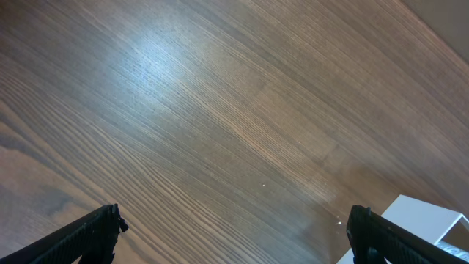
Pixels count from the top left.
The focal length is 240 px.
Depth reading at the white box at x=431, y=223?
34.6 cm

